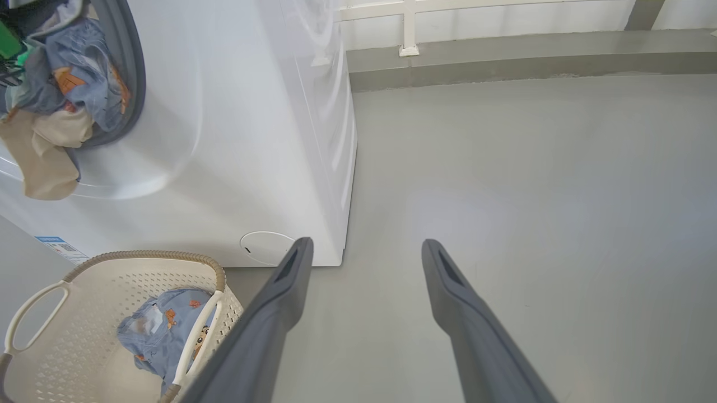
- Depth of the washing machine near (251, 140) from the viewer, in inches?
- about 11.6 inches
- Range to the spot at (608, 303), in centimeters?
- about 39.3 centimeters
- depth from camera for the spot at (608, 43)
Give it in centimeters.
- about 85.2 centimeters
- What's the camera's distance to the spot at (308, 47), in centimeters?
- about 32.5 centimeters
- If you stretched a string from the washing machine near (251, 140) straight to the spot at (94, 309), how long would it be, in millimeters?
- about 416 millimeters
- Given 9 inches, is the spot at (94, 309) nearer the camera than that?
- no
